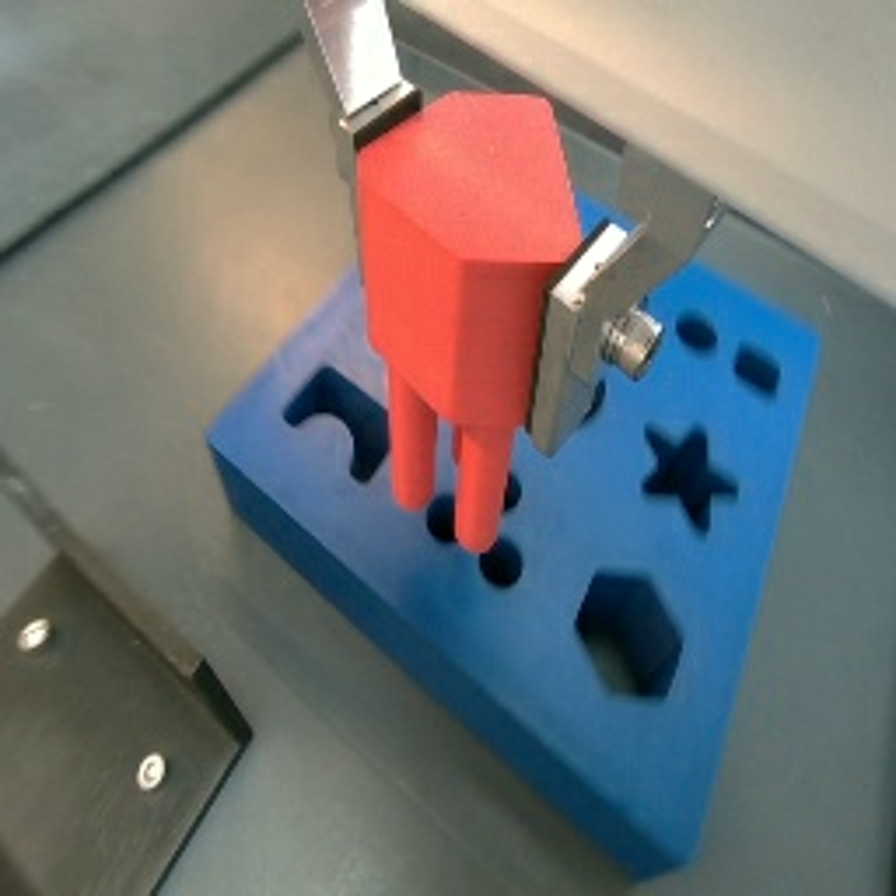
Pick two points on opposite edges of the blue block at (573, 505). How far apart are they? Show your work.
Physical size: about 23.3 cm
Edge pixels: (418, 676), (757, 303)
Apparent size = sqrt((757 - 418)^2 + (676 - 303)^2) = 504 px
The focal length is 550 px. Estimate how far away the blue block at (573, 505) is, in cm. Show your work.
Depth = focal length * physical size / apparent size = 550 * 23.3 / 504 = 25.4 cm
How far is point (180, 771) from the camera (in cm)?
22.1
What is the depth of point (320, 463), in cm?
23.5
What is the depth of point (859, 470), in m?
0.315
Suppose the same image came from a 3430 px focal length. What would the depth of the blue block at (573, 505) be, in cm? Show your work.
Depth = focal length * physical size / apparent size = 3430 * 23.3 / 504 = 158.6 cm
